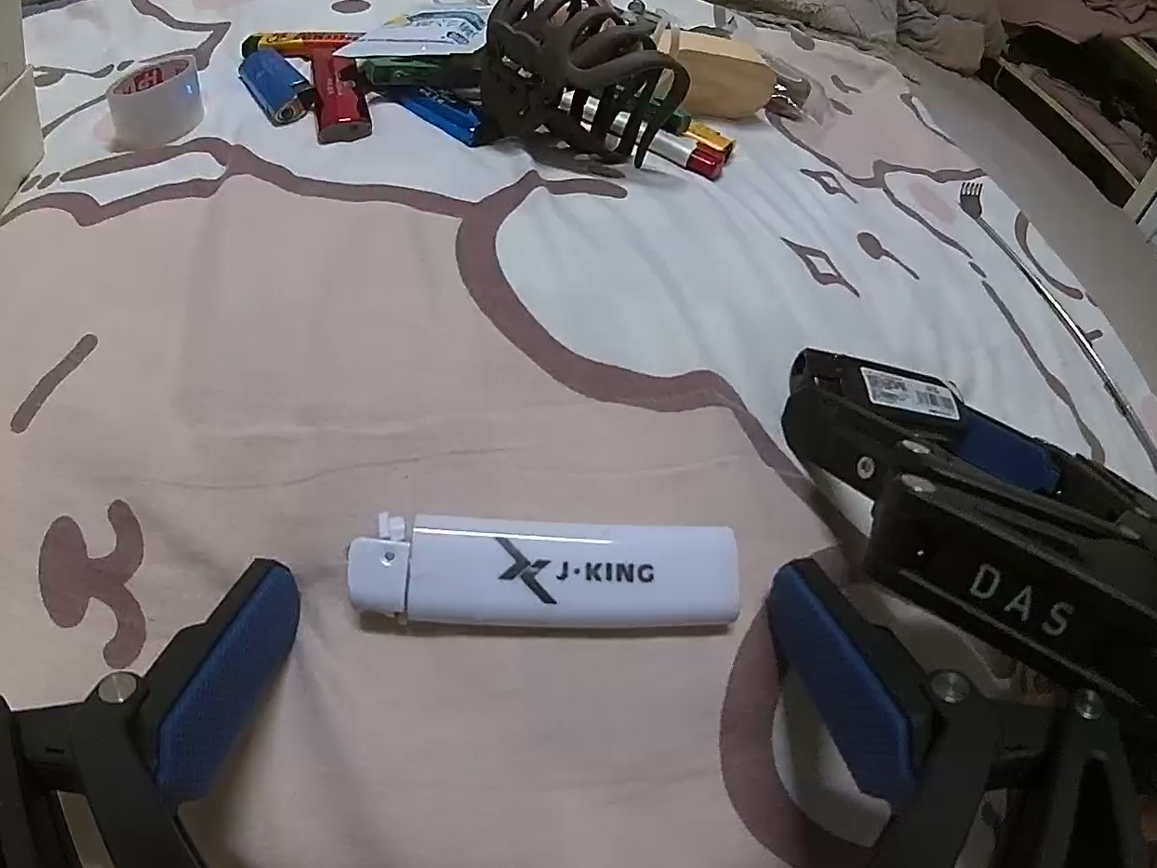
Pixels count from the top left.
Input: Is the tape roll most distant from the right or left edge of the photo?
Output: right
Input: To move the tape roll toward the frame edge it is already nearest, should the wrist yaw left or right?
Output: right
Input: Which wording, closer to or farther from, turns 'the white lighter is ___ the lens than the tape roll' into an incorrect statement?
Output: farther from
